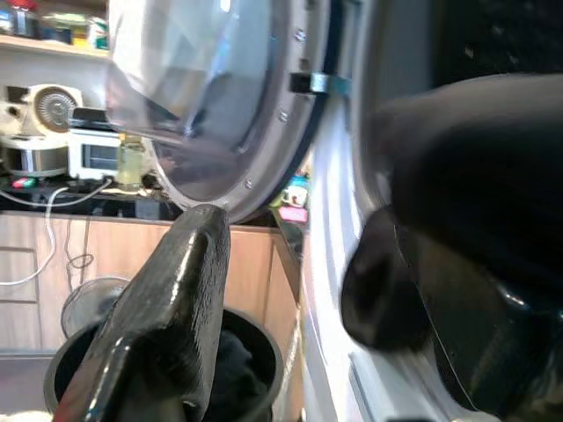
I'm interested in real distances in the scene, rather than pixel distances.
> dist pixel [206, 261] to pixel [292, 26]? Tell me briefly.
Estimated: 30.6 centimeters.
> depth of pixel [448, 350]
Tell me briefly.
7.5 centimeters from the camera.
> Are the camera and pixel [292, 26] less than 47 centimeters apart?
yes
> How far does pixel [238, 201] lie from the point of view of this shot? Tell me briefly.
Somewhere near 41.1 centimeters.
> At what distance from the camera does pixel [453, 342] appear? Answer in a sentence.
Pixel [453, 342] sits about 7.4 centimeters away.
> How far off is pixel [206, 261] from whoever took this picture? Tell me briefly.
Approximately 6.9 centimeters.
